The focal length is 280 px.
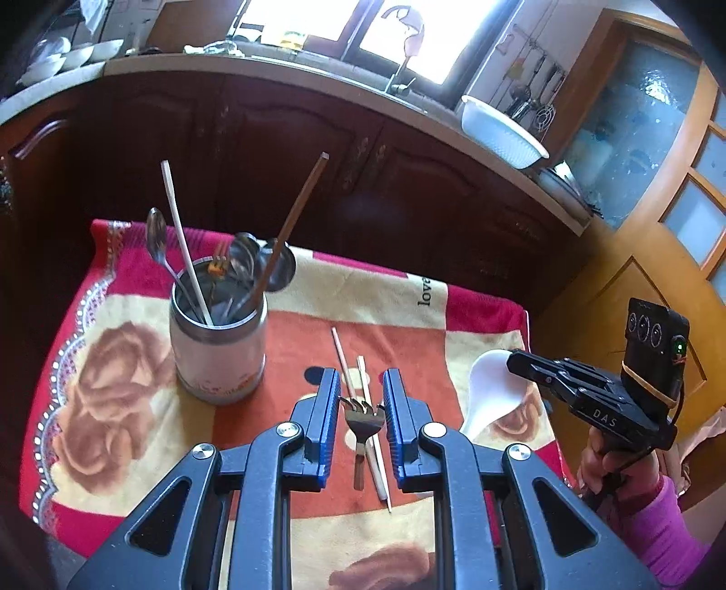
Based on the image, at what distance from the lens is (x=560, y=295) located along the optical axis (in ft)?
3.171

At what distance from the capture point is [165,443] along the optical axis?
20.5 centimetres

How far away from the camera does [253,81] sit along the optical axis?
448 millimetres

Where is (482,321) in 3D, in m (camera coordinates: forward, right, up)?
(0.518, 0.236, -0.032)

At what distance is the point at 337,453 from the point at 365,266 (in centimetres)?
27.5

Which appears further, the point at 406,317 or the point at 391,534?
the point at 406,317

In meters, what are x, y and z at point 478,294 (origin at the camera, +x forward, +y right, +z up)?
(0.528, 0.232, 0.022)

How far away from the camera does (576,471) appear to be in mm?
680

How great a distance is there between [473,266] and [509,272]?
0.192 meters

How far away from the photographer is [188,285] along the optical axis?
8.24 inches

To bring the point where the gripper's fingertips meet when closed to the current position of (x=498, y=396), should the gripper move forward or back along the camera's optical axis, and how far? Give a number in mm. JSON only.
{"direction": "forward", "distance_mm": 75}

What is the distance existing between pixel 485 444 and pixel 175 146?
93.0 cm

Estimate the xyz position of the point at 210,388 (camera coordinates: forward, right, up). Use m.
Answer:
(0.234, -0.148, -0.081)

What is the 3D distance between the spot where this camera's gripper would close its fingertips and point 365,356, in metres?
0.260

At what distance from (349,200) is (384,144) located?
0.613ft

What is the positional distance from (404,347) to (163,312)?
35.0 centimetres

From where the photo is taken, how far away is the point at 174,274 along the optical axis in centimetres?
19.3

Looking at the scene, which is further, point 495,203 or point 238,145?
point 495,203

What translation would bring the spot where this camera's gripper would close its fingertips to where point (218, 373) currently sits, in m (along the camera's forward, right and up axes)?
(0.090, -0.128, -0.026)

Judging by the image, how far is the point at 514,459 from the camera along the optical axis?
2.45 inches

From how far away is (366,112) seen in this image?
1.806ft

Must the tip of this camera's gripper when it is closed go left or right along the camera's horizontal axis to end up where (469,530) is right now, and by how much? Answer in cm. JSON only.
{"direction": "right", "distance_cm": 2.4}

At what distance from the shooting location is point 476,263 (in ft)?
3.163

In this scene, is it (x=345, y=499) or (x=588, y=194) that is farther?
(x=588, y=194)

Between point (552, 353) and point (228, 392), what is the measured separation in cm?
117.5

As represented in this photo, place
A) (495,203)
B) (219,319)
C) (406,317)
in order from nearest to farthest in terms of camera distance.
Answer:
(219,319), (406,317), (495,203)

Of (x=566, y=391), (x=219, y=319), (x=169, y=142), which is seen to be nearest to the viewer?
(x=566, y=391)
